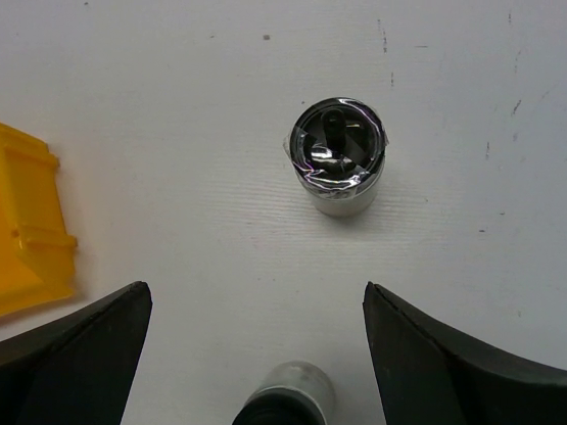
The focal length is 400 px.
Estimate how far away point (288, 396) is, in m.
0.257
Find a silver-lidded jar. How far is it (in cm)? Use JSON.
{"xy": [337, 140], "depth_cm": 23.4}
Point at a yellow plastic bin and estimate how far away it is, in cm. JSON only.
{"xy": [8, 171], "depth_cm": 34.5}
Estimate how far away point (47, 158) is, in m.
0.406
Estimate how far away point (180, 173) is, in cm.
39.2
